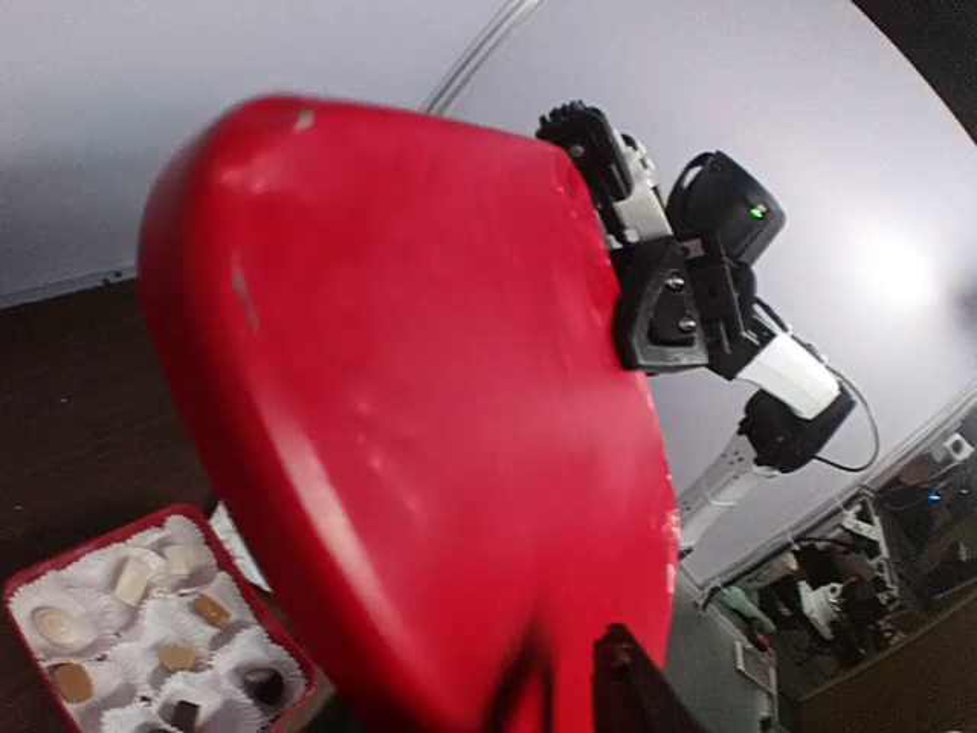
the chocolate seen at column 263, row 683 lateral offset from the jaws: left by 19 centimeters
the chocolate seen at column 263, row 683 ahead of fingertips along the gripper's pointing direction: 14 centimeters
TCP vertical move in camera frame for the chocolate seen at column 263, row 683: down
